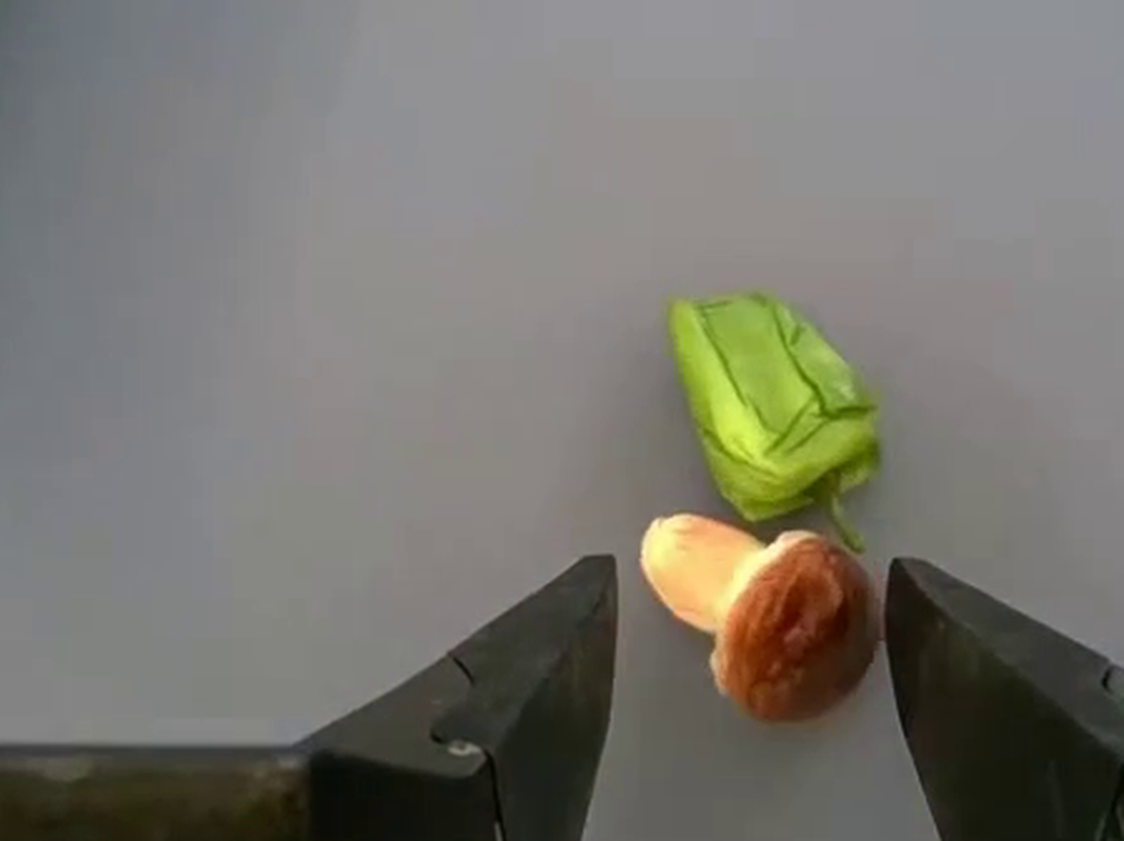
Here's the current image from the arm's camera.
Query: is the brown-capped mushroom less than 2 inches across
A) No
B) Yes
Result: B) Yes
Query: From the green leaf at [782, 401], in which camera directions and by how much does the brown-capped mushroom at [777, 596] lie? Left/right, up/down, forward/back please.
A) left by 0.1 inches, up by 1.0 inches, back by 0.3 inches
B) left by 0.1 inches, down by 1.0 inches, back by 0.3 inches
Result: B) left by 0.1 inches, down by 1.0 inches, back by 0.3 inches
